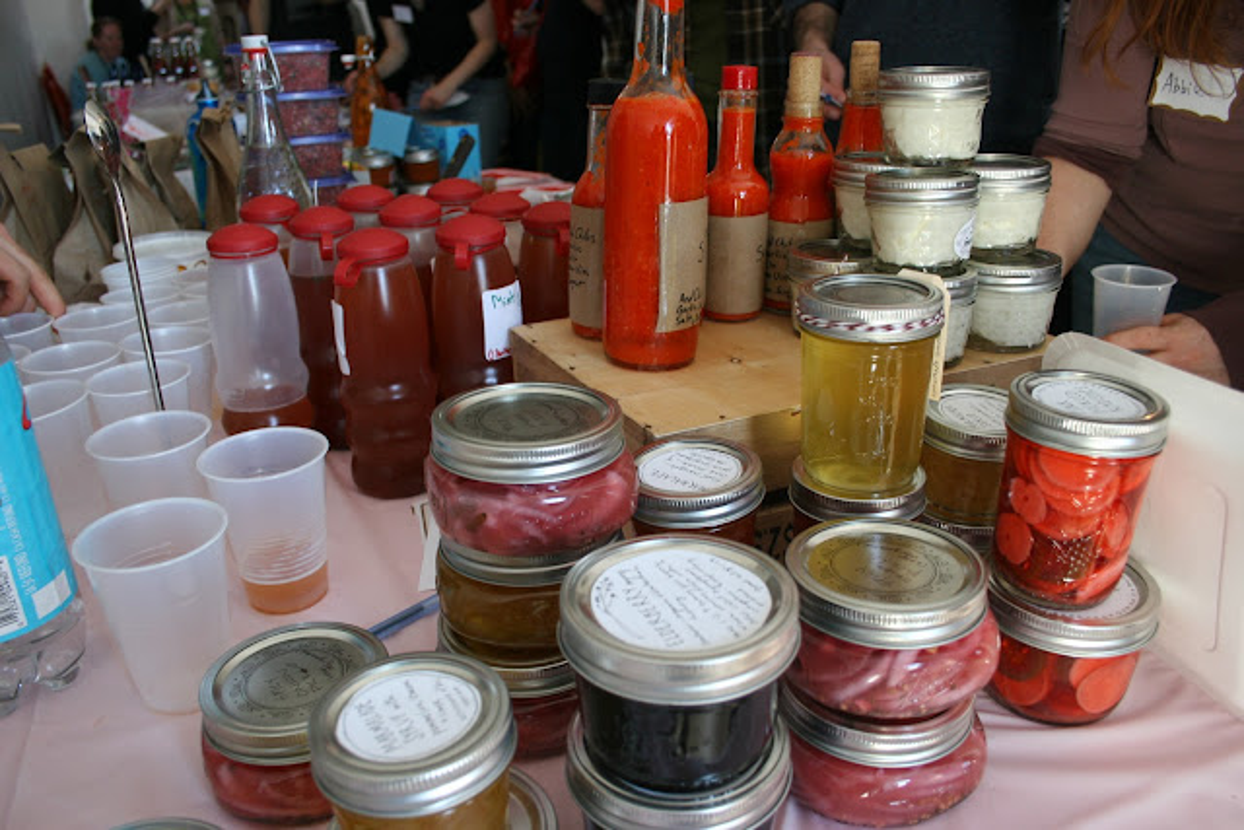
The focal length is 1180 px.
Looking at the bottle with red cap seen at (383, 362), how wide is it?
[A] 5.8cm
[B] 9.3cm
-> A
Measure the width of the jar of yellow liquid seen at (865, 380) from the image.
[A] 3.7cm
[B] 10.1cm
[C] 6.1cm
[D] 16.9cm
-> C
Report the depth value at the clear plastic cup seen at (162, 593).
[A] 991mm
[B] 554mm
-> B
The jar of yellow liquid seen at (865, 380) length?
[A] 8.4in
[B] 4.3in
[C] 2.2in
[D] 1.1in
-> B
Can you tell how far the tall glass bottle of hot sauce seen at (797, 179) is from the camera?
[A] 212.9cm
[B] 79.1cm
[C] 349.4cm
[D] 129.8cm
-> B
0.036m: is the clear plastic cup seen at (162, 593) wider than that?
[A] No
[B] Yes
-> B
